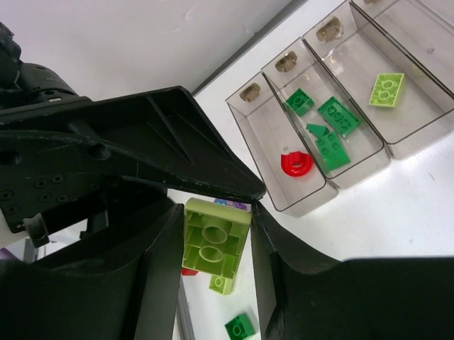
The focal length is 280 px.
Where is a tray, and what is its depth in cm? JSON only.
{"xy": [419, 145], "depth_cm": 33.9}
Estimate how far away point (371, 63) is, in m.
0.42
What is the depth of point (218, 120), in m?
0.58
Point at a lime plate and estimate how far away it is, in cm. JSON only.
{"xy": [386, 90], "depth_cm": 37.1}
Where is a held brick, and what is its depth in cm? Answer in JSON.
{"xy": [214, 244], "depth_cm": 14.8}
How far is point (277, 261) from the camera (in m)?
0.07
